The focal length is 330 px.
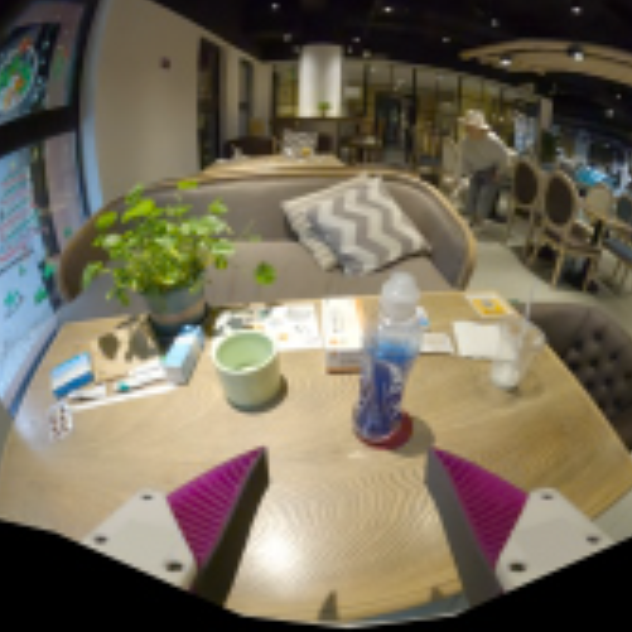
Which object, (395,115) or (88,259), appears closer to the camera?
(88,259)

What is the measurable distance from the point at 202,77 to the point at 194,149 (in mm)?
1103

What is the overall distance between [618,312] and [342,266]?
267.0cm

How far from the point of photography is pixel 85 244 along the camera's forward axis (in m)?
1.248

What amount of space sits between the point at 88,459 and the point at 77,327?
1.426 ft

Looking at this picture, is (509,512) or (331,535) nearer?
(509,512)

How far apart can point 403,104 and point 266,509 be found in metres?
6.600

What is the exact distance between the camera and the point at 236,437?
1.483 ft

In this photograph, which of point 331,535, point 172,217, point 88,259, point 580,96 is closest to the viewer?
point 331,535

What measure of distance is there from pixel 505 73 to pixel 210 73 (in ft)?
16.773

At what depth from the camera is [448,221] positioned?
129.9 cm

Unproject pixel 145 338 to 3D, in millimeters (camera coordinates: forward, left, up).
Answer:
(603, 346, -42)

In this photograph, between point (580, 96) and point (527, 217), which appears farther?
point (580, 96)

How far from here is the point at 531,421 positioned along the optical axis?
444mm

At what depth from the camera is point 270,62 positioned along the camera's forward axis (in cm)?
483.7

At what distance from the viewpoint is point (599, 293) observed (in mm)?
2267

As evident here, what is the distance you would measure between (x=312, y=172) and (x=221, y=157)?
10.977 ft

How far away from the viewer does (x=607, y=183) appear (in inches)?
144.34

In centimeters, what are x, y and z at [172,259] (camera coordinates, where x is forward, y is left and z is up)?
(54.1, 25.6, 10.1)

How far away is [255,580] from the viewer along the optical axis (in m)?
0.276

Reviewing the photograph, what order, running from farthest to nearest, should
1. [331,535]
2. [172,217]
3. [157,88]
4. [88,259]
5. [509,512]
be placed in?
[157,88]
[88,259]
[172,217]
[331,535]
[509,512]

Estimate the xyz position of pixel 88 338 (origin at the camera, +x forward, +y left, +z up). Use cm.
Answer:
(64.5, 54.5, -4.7)

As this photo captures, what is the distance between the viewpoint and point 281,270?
4.412ft
